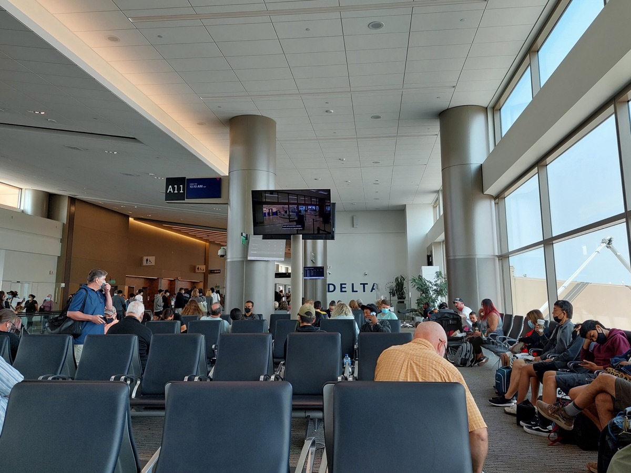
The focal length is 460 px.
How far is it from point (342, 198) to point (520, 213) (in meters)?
12.2

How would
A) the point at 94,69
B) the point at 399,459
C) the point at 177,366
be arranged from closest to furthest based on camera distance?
the point at 399,459
the point at 177,366
the point at 94,69

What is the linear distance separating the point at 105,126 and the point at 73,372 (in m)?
7.49

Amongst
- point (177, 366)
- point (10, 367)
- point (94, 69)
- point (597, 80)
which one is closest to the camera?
point (10, 367)

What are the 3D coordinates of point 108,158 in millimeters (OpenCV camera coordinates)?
(-5810, -2187, 12906)

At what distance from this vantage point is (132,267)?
25953 mm

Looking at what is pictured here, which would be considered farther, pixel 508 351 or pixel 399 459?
pixel 508 351

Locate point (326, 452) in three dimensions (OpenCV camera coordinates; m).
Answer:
(0.05, 0.96, 2.04)

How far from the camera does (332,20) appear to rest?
7.36 metres

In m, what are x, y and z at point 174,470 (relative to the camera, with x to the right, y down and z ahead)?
(-0.54, 0.90, 1.77)

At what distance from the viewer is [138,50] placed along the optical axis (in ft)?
27.2

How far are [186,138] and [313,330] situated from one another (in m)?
8.80

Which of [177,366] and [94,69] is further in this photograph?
[94,69]

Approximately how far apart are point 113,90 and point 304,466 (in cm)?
794

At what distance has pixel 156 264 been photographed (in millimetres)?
28953

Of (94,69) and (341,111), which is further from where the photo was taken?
(341,111)

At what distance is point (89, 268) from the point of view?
21594 millimetres

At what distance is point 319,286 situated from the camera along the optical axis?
23.3 m

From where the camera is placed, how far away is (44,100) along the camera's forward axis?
8.79m

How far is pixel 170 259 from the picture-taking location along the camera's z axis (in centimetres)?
3083

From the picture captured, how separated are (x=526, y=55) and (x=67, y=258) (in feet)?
63.4

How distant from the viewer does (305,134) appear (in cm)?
1282

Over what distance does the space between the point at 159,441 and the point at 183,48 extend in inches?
267
